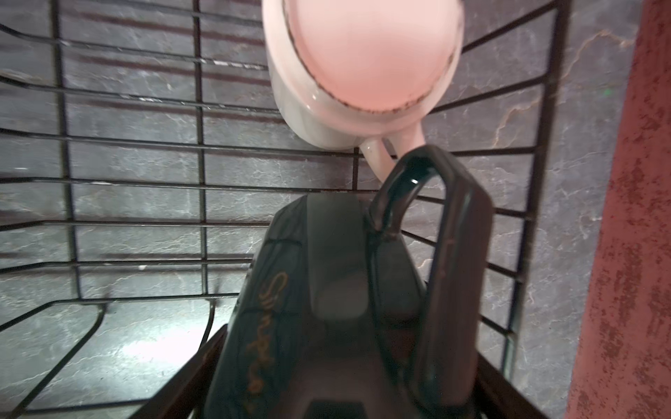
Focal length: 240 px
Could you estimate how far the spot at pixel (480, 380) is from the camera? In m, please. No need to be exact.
0.06
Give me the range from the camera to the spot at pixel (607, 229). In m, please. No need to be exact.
0.30
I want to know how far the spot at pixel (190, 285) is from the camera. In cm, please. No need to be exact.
19
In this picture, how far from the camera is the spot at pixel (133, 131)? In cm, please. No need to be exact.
17
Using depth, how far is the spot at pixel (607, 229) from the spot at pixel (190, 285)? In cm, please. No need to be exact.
49
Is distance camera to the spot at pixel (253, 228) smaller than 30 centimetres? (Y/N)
Y.
